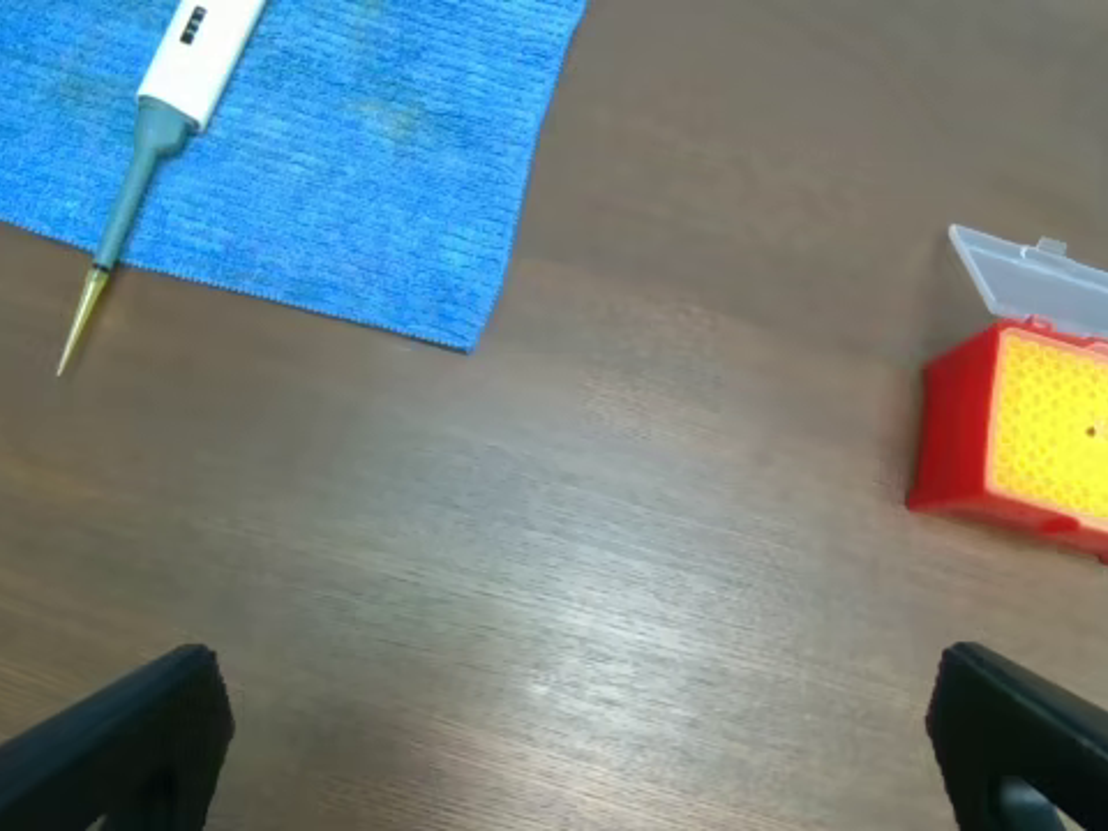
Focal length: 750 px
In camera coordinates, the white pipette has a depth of 0.354 m.
